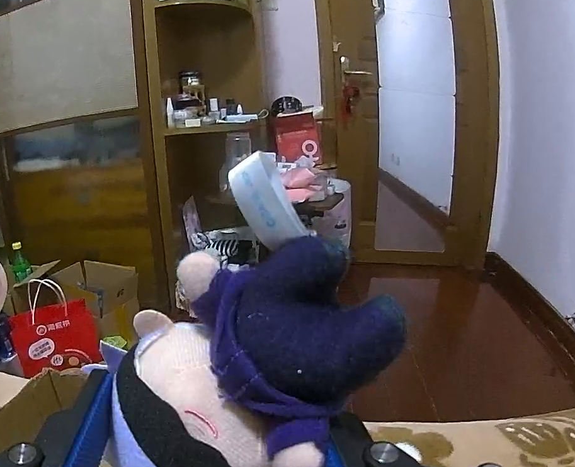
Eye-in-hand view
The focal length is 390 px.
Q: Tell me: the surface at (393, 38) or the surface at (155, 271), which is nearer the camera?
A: The surface at (155, 271) is nearer.
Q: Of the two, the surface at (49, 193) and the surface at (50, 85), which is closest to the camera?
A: I'd say the surface at (50, 85).
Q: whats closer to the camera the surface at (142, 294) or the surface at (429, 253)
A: It's the surface at (142, 294).
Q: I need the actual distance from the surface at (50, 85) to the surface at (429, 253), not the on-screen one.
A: Roughly 1.85 m.
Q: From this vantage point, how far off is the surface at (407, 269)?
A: Somewhere near 1.92 m.
